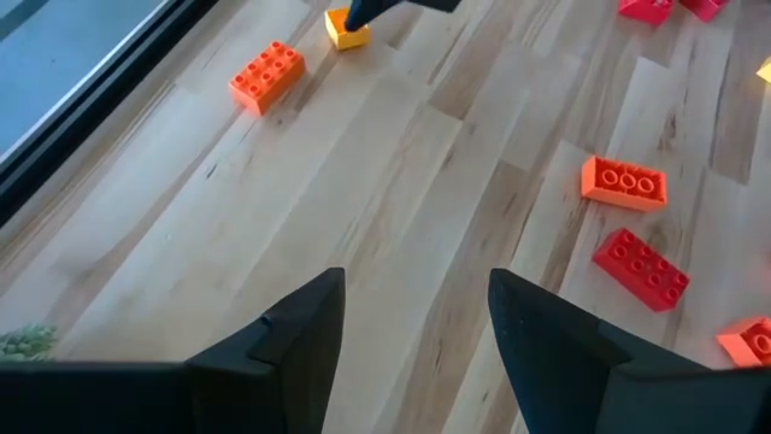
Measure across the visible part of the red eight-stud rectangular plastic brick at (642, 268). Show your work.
Actual size ≈ 3.6 cm
Edge pixels: (627, 288), (656, 252)
Size in the image = sqrt((656 - 627)^2 + (288 - 252)^2) = 46 px
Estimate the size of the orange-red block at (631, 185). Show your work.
Actual size ≈ 6.9 cm
Edge pixels: (582, 174), (665, 194)
Size in the image = sqrt((665 - 582)^2 + (194 - 174)^2) = 85 px
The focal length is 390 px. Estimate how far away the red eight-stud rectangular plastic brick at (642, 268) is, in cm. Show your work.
Depth = focal length * actual size / size in the image = 390 * 3.6 / 46 = 30.5 cm
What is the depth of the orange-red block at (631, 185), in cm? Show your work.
Depth = focal length * actual size / size in the image = 390 * 6.9 / 85 = 31.7 cm
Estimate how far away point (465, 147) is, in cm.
35.2
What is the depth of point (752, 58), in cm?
41.8
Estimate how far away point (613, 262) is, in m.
0.309
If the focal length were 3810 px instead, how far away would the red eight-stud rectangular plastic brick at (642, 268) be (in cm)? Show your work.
Depth = focal length * actual size / size in the image = 3810 * 3.6 / 46 = 298.2 cm
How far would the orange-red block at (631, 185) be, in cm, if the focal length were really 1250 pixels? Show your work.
Depth = focal length * actual size / size in the image = 1250 * 6.9 / 85 = 101.5 cm
